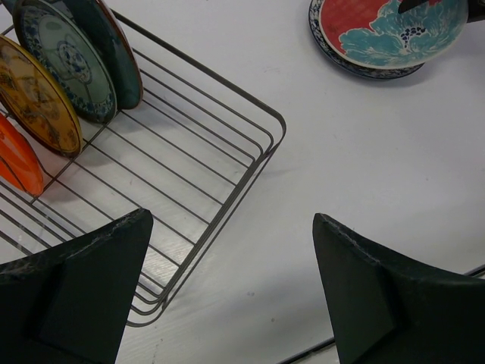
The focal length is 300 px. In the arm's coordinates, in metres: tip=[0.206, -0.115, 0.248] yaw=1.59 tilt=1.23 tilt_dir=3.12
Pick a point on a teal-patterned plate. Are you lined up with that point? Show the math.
Teal-patterned plate: pixel (46, 32)
Spot straight below the gripper: (215, 261)
Error right in the image ≈ -0.202 m
Error up in the image ≈ 0.238 m
Image right, in the arm's axes = (cos(yaw), sin(yaw)) = (cos(1.59), sin(1.59)) = (-0.019, 1.000)
Image up, in the arm's axes = (-sin(yaw), cos(yaw)) = (-1.000, -0.019)
Move = error right * image right + error up * image up = -0.202 * (-0.019, 1.000) + 0.238 * (-1.000, -0.019) = (-0.234, -0.207) m
Goal = tip + move = (0.206, -0.115) + (-0.234, -0.207) = (-0.028, -0.322) m
Distance to move = sqrt((-0.234)^2 + (-0.207)^2) = 0.312 m
Lined up (within 0.02 m)? 0.312 >= 0.02, so no
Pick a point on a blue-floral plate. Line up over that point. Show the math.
Blue-floral plate: pixel (366, 72)
Spot straight below the gripper: (215, 261)
Error right in the image ≈ 0.225 m
Error up in the image ≈ 0.290 m
Image right, in the arm's axes = (cos(yaw), sin(yaw)) = (cos(1.59), sin(1.59)) = (-0.019, 1.000)
Image up, in the arm's axes = (-sin(yaw), cos(yaw)) = (-1.000, -0.019)
Move = error right * image right + error up * image up = 0.225 * (-0.019, 1.000) + 0.290 * (-1.000, -0.019) = (-0.294, 0.219) m
Goal = tip + move = (0.206, -0.115) + (-0.294, 0.219) = (-0.088, 0.104) m
Distance to move = sqrt((-0.294)^2 + 0.219^2) = 0.367 m
Lined up to begin with (within 0.02 m)? 0.367 >= 0.02, so no
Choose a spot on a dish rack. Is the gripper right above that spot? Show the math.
Dish rack: pixel (183, 157)
Spot straight below the gripper: (215, 261)
Error right in the image ≈ -0.050 m
Error up in the image ≈ 0.138 m
Image right, in the arm's axes = (cos(yaw), sin(yaw)) = (cos(1.59), sin(1.59)) = (-0.019, 1.000)
Image up, in the arm's axes = (-sin(yaw), cos(yaw)) = (-1.000, -0.019)
Move = error right * image right + error up * image up = -0.050 * (-0.019, 1.000) + 0.138 * (-1.000, -0.019) = (-0.137, -0.053) m
Goal = tip + move = (0.206, -0.115) + (-0.137, -0.053) = (0.069, -0.168) m
Distance to move = sqrt((-0.137)^2 + (-0.053)^2) = 0.147 m
Lined up (within 0.02 m)? 0.147 >= 0.02, so no
